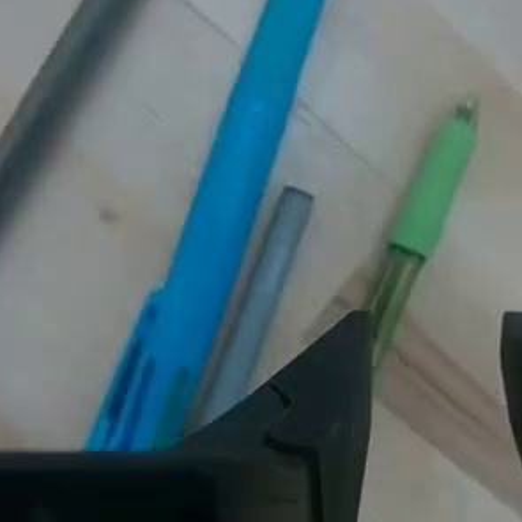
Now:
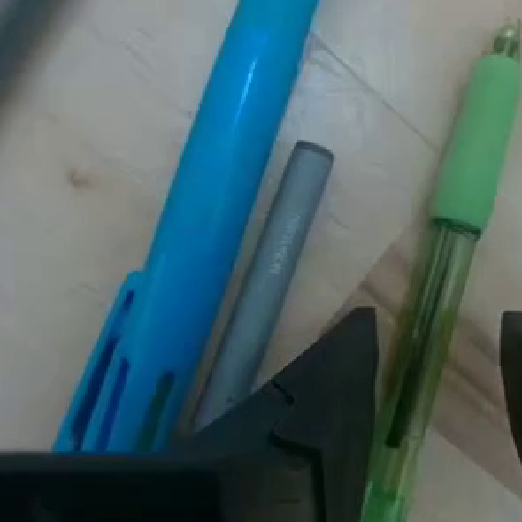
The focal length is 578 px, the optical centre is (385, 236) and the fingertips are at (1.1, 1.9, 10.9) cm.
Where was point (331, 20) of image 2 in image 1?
[311, 85]
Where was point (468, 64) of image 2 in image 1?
[423, 122]
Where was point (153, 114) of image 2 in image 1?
[169, 163]
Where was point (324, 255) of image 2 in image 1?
[304, 276]
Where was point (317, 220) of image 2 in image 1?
[300, 248]
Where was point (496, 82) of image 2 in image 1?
[453, 140]
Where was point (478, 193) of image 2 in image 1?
[429, 226]
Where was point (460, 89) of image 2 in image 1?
[422, 144]
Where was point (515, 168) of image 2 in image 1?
[461, 205]
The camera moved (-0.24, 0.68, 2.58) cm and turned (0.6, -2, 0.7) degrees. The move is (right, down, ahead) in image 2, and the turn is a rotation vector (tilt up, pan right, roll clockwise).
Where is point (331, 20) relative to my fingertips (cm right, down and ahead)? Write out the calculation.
In image 1: (311, 85)
Lens distortion: small
Corrected for the turn = (311, 85) rotated by (-0.6, 2, -0.7) degrees = (330, 93)
Parallax in y = 93 − 20 = 73 px
Pixels from centre = 93 − 236 = -143 px
Depth = (focal length × move down − pixels from centre × move ahead) ÷ parallax = (578 × 0.68 − (-143) × 2.58) ÷ 73 = (393.04 − (-368.94)) ÷ 73 = 761.98 ÷ 73 = 10.4 cm
Right of the camera = (x − centre x) × depth ÷ focal length = (331 − 385) × 10.4 ÷ 578 = -1.0 cm
Down from the camera = (y − centre y) × depth ÷ focal length = (20 − 236) × 10.4 ÷ 578 = -3.9 cm
Offset = (right, down, depth) − fingertips = (-1.0, -3.9, 10.4) − (1.1, 1.9, 10.9) = (-2.1, -5.8, -0.5) cm
Between the fingers? no
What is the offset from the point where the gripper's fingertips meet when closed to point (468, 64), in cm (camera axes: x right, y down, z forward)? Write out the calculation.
In image 1: (423, 122)
Lens distortion: small
Corrected for the turn = (423, 122) rotated by (-0.6, 2, -0.7) degrees = (442, 127)
Parallax in y = 127 − 64 = 63 px
Pixels from centre = 127 − 236 = -109 px
Depth = (focal length × move down − pixels from centre × move ahead) ÷ parallax = (578 × 0.68 − (-109) × 2.58) ÷ 63 = (393.04 − (-281.22)) ÷ 63 = 674.26 ÷ 63 = 10.7 cm
Right of the camera = (x − centre x) × depth ÷ focal length = (468 − 385) × 10.7 ÷ 578 = 1.5 cm
Down from the camera = (y − centre y) × depth ÷ focal length = (64 − 236) × 10.7 ÷ 578 = -3.2 cm
Offset = (right, down, depth) − fingertips = (1.5, -3.2, 10.7) − (1.1, 1.9, 10.9) = (0.4, -5.1, -0.2) cm
Between the fingers? no
